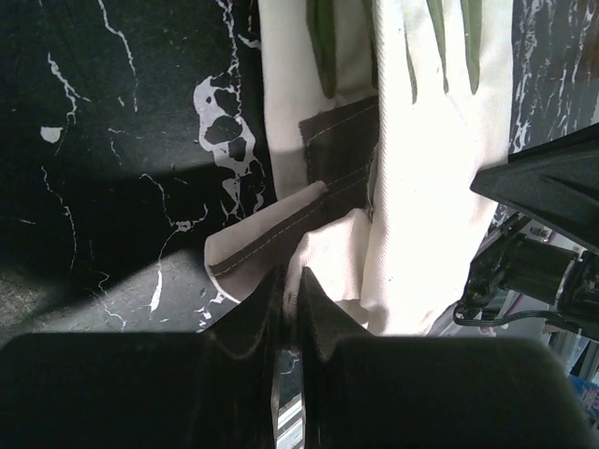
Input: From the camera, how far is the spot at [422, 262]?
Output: 194 mm.
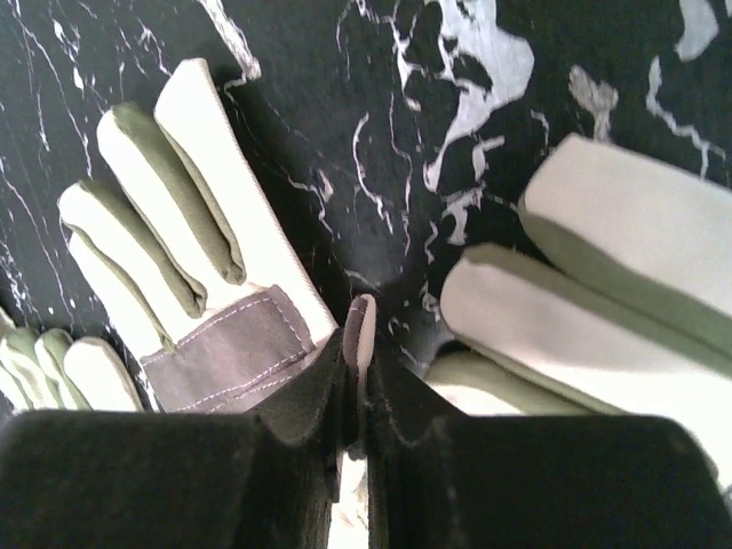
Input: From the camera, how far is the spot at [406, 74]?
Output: 141 mm.
